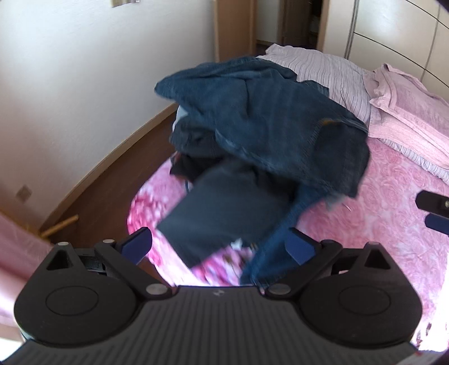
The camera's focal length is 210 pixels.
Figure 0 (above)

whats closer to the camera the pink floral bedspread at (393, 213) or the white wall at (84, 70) That's the pink floral bedspread.
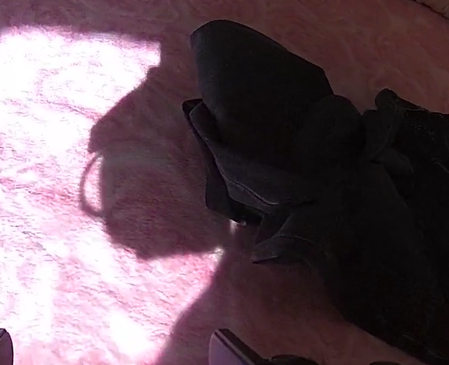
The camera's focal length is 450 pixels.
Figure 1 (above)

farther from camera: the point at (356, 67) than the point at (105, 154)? yes
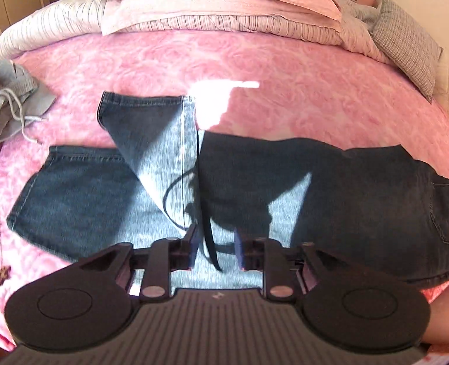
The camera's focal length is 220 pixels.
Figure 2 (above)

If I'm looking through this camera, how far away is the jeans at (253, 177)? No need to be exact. Looks like 28 centimetres.
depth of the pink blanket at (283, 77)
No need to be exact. About 45 centimetres.
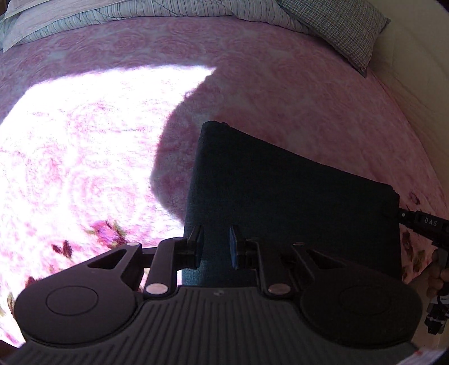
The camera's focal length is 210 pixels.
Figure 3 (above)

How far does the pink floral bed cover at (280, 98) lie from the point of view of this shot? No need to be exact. 38 centimetres from the camera.
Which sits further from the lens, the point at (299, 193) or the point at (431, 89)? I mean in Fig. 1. The point at (431, 89) is more distant.
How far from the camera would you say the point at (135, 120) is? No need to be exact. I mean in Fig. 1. Estimated at 39 centimetres.
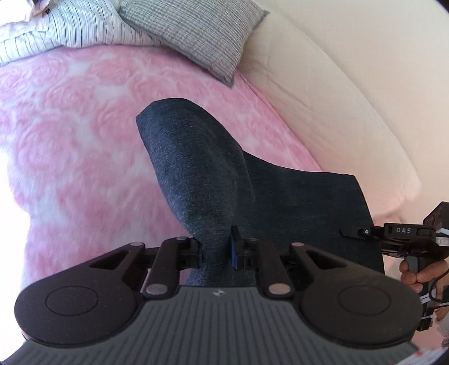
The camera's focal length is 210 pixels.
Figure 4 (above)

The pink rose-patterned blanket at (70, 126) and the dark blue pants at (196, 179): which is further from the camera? Farther: the pink rose-patterned blanket
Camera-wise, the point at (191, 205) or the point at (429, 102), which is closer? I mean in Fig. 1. Pretty sure it's the point at (191, 205).
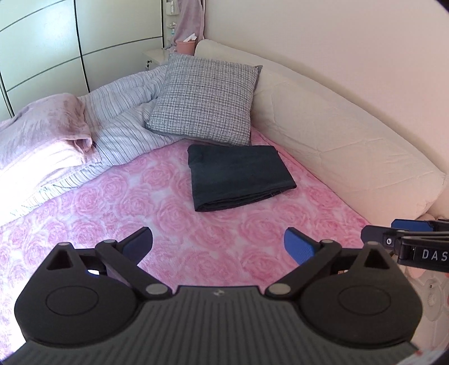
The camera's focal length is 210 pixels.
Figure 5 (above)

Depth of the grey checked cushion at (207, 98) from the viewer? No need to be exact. Maybe 72 centimetres.
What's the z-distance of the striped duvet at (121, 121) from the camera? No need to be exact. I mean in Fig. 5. 74 centimetres from the camera.
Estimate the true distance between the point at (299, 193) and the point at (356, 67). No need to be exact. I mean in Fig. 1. The distance is about 35 centimetres.
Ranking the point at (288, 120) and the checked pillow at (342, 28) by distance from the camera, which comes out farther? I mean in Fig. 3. The checked pillow at (342, 28) lies farther out.
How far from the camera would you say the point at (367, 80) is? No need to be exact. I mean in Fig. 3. That's 54 centimetres.
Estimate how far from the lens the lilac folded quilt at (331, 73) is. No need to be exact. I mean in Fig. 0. It's 82 centimetres away.
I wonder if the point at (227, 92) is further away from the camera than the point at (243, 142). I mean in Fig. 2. yes
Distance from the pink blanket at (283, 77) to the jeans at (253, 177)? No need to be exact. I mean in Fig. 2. My estimate is 31 centimetres.
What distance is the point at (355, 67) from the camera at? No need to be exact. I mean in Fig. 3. Its depth is about 55 centimetres.
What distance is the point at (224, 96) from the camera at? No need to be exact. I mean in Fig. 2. The depth is 39 centimetres.
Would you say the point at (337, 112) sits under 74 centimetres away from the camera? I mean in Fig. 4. yes
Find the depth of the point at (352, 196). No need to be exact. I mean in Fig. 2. 28 centimetres or so.
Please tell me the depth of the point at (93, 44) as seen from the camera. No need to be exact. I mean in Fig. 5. Maybe 128 centimetres.
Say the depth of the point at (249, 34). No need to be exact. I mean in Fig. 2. 55 centimetres or so.
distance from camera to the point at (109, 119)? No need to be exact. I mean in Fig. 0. Estimated at 121 centimetres.
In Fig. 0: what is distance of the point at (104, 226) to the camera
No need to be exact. The depth is 109 centimetres.
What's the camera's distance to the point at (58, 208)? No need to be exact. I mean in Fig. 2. Estimated at 23 centimetres.
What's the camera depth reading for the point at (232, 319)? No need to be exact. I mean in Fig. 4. 5 centimetres.
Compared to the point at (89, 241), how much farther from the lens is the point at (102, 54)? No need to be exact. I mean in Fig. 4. Something like 17 centimetres.
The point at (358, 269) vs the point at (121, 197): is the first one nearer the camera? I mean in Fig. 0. yes
